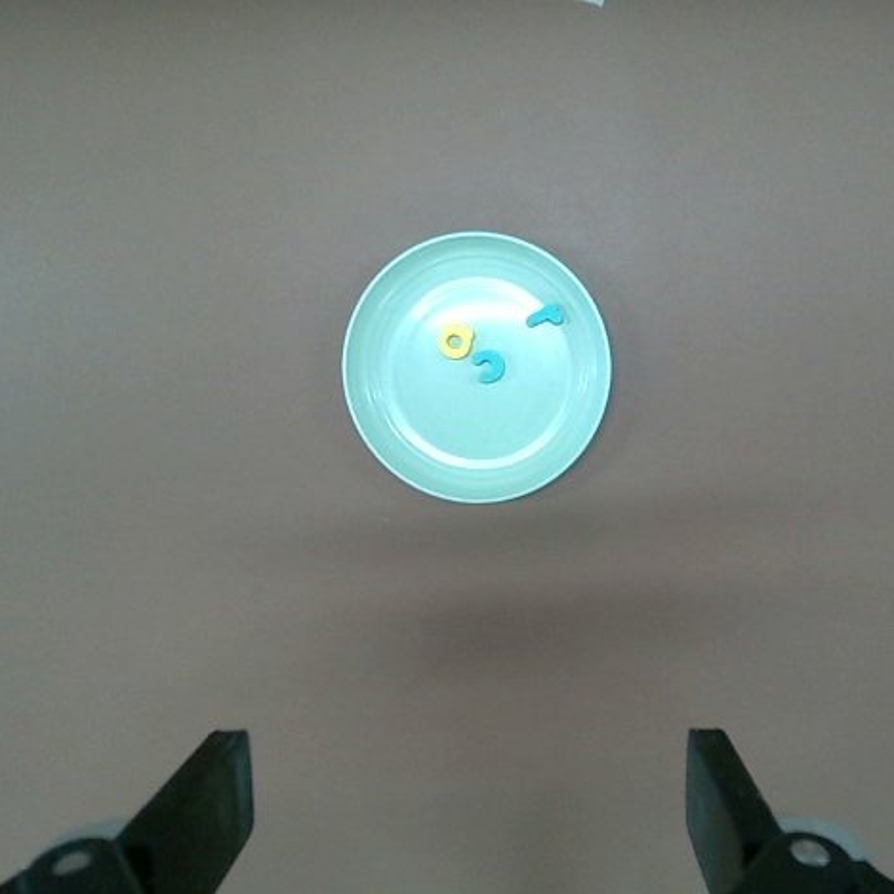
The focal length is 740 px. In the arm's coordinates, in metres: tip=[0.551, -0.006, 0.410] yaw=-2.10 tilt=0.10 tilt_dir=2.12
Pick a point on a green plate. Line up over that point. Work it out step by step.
Green plate: pixel (410, 422)
Spot straight below the gripper: (530, 453)
Error right in the picture ≈ -0.091 m
Error up in the picture ≈ 0.025 m
Picture right, in the arm's axes = (cos(yaw), sin(yaw)) = (cos(-2.10), sin(-2.10)) = (-0.505, -0.863)
Picture up, in the arm's axes = (-sin(yaw), cos(yaw)) = (0.863, -0.505)
Move = error right × picture right + error up × picture up = -0.091 × (-0.505, -0.863) + 0.025 × (0.863, -0.505) = (0.068, 0.066) m
New position = tip + move = (0.551, -0.006) + (0.068, 0.066) = (0.619, 0.060) m
Distance to move = √(0.068² + 0.066²) = 0.095 m
Lined up already (within 0.02 m)? 0.095 ≥ 0.02, so no
